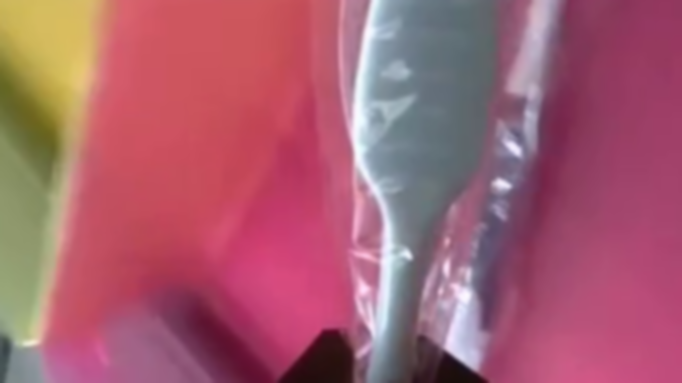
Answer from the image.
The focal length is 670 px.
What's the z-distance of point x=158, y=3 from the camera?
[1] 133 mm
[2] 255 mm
[1] 133 mm
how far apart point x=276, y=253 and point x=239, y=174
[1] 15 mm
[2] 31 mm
[2] 31 mm
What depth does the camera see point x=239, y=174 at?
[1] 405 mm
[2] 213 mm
[2] 213 mm
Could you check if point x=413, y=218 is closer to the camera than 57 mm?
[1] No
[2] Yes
[1] No
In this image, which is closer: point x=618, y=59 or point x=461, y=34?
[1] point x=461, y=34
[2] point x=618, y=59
[1] point x=461, y=34
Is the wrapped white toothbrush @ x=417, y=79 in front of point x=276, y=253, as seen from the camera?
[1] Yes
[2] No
[1] Yes
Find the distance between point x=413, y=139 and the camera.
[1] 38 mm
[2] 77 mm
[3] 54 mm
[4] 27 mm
[2] 77 mm
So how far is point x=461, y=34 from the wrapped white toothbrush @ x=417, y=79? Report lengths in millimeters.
7 mm
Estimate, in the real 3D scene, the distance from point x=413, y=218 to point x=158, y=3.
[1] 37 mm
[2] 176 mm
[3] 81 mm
[3] 81 mm
